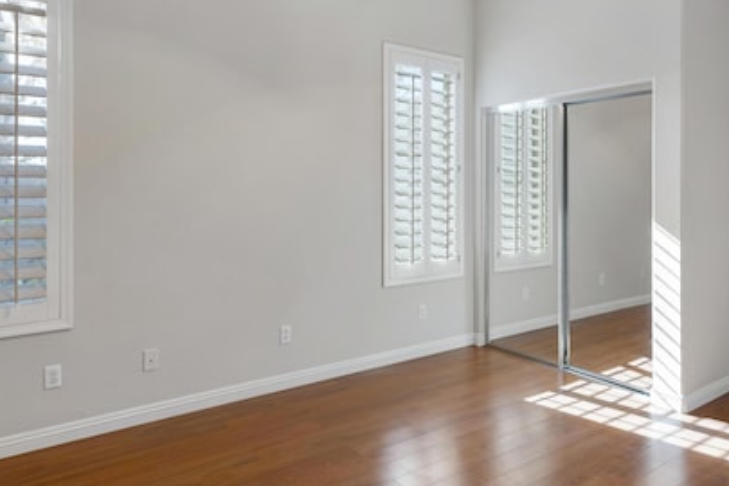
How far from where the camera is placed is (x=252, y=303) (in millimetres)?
3750

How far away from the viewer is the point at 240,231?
366 cm

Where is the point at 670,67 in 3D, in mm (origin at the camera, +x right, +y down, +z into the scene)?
(1917, -1097, 3153)

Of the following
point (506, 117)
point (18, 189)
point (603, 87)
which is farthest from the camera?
point (506, 117)

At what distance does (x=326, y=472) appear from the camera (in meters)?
2.82

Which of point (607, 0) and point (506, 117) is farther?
point (506, 117)

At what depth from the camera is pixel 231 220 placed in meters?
3.63

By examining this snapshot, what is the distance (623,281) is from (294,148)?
2541 millimetres

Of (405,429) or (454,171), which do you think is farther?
(454,171)

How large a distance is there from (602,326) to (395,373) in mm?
1617

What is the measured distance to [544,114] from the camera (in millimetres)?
4177

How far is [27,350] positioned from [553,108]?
3719mm

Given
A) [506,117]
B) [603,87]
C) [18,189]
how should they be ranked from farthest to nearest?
[506,117]
[603,87]
[18,189]

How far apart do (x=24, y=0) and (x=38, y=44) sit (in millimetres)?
222

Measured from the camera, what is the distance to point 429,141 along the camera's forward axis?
4432 mm

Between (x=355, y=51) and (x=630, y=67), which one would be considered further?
(x=355, y=51)

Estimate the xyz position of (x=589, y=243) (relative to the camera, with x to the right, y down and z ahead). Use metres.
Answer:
(1.72, 0.00, 4.02)

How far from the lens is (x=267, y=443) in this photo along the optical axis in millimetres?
3162

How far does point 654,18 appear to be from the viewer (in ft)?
10.6

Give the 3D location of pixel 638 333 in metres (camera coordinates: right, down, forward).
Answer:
(1.93, 0.64, 3.72)

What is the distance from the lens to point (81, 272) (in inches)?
126

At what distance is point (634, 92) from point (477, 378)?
2.30 meters

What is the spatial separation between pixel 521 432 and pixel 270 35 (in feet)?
9.71
